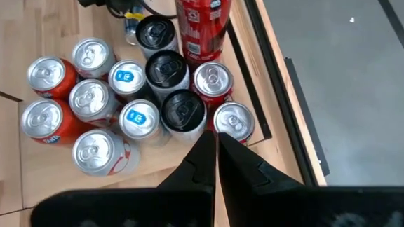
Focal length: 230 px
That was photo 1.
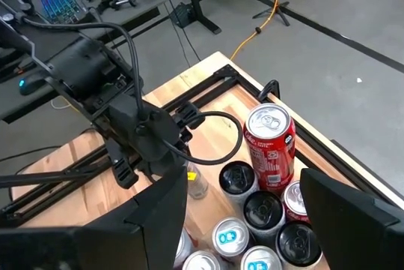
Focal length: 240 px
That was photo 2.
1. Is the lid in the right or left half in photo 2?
right
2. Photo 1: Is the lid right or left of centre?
left
